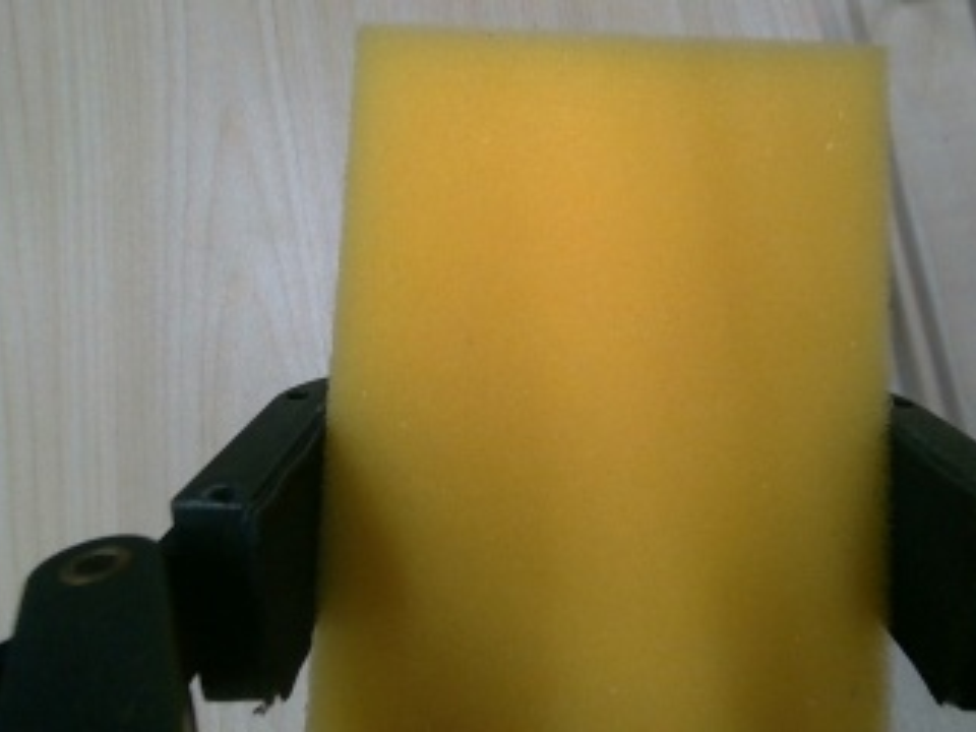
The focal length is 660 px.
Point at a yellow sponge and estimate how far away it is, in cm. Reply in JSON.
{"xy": [605, 529], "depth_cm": 6.9}
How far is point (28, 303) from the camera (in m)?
0.167
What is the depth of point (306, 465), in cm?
6.9
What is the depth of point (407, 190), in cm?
7.3
